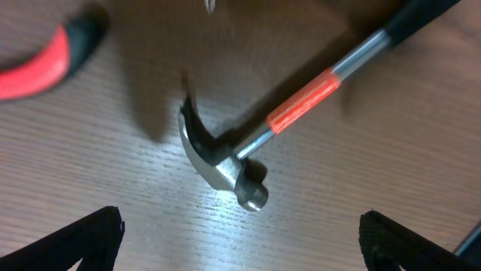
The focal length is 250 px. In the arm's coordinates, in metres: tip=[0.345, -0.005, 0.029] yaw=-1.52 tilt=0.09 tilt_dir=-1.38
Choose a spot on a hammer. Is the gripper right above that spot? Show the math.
Hammer: pixel (219, 160)
Going straight down, the gripper lands at: (235, 180)
Gap right in the picture ≈ -0.007 m
Gap up in the picture ≈ 0.010 m
Picture right, in the arm's axes = (cos(yaw), sin(yaw)) = (cos(-1.52), sin(-1.52)) = (0.051, -0.999)
Picture up, in the arm's axes = (-sin(yaw), cos(yaw)) = (0.999, 0.051)
Move = gap right * picture right + gap up * picture up = -0.007 * (0.051, -0.999) + 0.010 * (0.999, 0.051) = (0.010, 0.008) m
Goal = tip + move = (0.345, -0.005) + (0.010, 0.008) = (0.355, 0.003) m
Distance to move = sqrt(0.010^2 + 0.008^2) = 0.013 m
Lined up (within 0.02 m)? 0.013 < 0.02, so yes
